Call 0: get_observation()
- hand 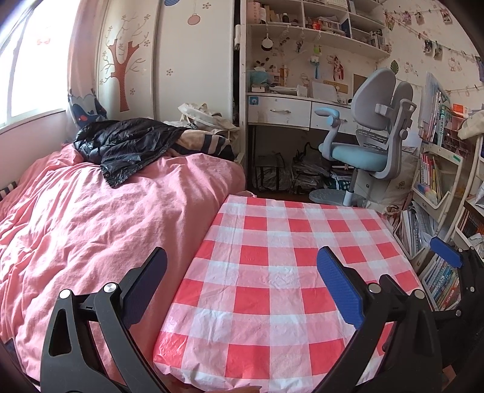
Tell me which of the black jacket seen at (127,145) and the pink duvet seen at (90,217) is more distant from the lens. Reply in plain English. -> The black jacket is further.
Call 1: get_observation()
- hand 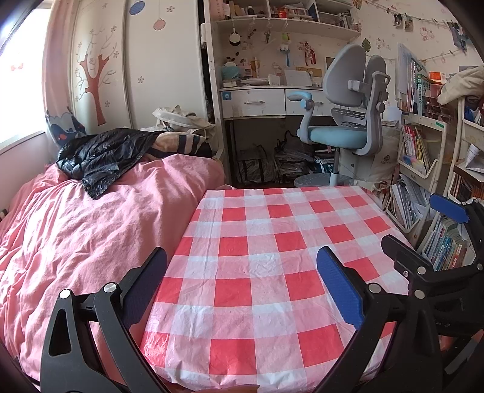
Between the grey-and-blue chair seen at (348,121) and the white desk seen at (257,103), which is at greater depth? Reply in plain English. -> Farther: the white desk
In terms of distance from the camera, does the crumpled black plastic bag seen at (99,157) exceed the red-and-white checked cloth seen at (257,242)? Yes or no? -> Yes
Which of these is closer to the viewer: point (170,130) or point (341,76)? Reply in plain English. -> Point (341,76).
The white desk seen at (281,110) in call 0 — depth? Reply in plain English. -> Its depth is about 1.074 metres.
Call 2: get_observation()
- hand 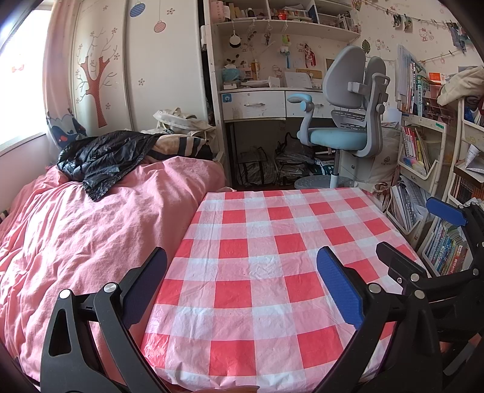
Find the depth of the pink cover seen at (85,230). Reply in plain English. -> Roughly 0.320 metres from the viewpoint.
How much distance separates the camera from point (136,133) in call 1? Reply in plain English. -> About 0.770 metres.
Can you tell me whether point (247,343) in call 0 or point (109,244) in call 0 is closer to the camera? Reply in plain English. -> Should be point (247,343) in call 0.
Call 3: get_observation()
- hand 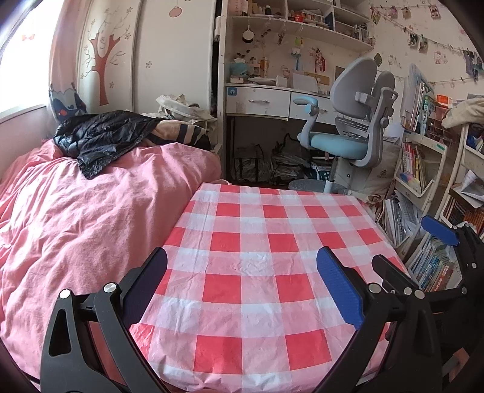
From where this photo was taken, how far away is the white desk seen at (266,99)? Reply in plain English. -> About 1.056 metres from the camera.
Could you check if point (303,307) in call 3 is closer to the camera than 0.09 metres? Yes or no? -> No
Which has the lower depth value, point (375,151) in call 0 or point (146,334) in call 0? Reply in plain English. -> Point (146,334) in call 0 is in front.
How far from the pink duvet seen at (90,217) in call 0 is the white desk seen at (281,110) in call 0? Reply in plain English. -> Around 1.130 metres, point to point.
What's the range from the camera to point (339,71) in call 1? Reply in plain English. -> Roughly 0.558 metres.
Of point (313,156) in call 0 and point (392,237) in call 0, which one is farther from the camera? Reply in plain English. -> That's point (313,156) in call 0.
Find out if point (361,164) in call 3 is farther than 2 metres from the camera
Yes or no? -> No
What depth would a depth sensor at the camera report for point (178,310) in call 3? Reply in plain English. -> Estimated at 0.210 metres.
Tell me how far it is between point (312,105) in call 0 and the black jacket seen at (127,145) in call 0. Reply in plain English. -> It comes to 1.067 metres.
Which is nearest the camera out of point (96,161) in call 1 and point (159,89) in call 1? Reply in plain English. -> Should be point (96,161) in call 1.
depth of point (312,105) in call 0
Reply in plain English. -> 1.028 metres or so.
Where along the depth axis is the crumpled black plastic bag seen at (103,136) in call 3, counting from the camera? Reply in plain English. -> Roughly 0.589 metres.
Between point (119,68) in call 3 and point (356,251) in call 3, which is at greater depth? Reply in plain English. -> Point (119,68) in call 3 sits farther back.
